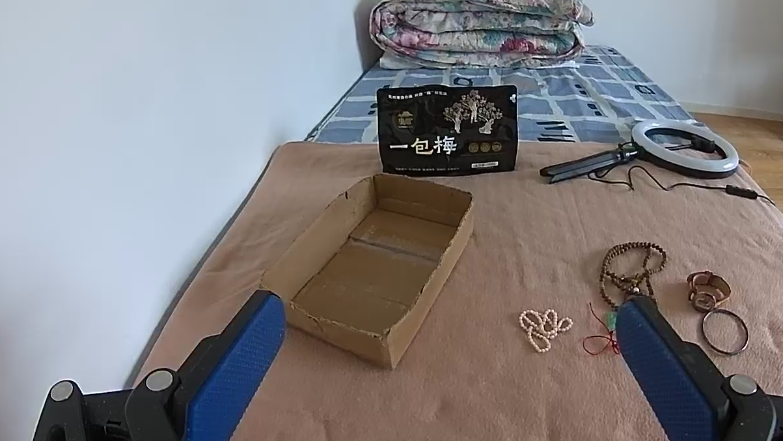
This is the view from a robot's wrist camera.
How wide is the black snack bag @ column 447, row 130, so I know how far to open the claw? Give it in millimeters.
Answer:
154 millimeters
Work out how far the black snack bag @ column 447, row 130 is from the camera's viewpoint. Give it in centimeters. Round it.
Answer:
67 centimeters
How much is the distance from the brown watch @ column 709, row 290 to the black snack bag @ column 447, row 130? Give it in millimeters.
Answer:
476 millimeters
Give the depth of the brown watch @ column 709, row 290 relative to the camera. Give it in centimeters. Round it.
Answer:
43 centimeters
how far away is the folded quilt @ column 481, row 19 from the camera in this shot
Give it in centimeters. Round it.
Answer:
124 centimeters
